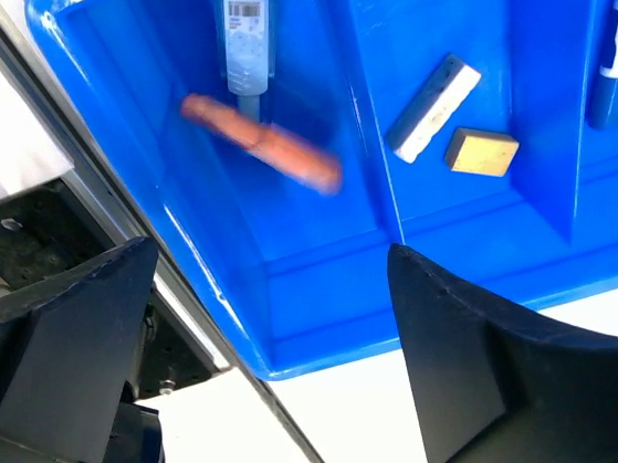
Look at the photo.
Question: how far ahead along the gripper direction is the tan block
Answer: 8.7 centimetres

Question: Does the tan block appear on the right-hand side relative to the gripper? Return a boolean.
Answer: true

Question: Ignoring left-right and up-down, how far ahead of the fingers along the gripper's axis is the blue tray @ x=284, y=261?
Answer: 6.5 centimetres

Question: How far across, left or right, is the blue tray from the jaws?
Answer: right: 0.4 centimetres

